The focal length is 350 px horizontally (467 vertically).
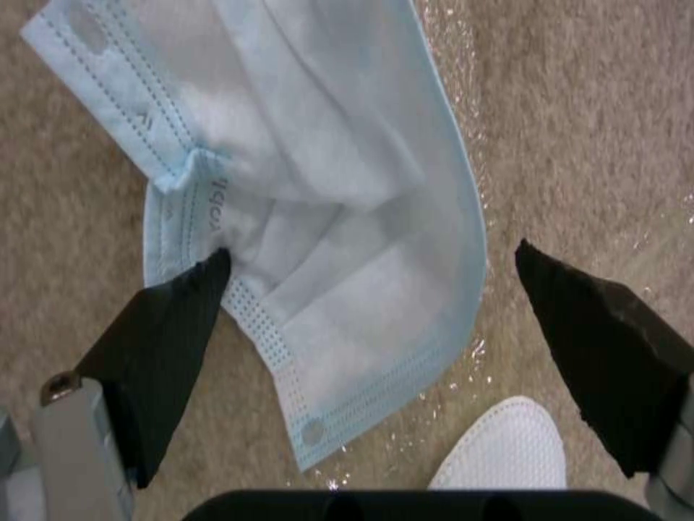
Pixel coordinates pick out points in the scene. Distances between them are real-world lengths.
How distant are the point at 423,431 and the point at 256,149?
12.0 cm

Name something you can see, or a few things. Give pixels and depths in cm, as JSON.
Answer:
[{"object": "white dotted sole", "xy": [505, 448], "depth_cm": 17.5}, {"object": "pale-blue face mask", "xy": [311, 218], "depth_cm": 12.6}]

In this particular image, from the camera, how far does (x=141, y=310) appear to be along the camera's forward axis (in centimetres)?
8.4

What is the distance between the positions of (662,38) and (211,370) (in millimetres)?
251

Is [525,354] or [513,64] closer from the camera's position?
[513,64]

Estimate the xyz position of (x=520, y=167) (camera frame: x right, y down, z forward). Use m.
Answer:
(0.080, -0.033, 0.162)

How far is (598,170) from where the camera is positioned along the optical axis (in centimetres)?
18.1

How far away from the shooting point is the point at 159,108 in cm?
10.4

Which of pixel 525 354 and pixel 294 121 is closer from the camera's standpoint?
pixel 294 121

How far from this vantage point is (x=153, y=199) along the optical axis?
4.23 inches

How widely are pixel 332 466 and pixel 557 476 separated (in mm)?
135

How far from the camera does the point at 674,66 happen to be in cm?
19.0

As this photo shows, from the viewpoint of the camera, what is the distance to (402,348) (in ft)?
0.46

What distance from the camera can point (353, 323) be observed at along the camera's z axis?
13.6cm

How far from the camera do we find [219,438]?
13.3 cm

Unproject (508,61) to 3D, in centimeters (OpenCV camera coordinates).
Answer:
(6.9, -6.5, 15.1)

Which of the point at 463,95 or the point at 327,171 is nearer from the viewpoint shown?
the point at 327,171

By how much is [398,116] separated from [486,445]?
12.5 centimetres
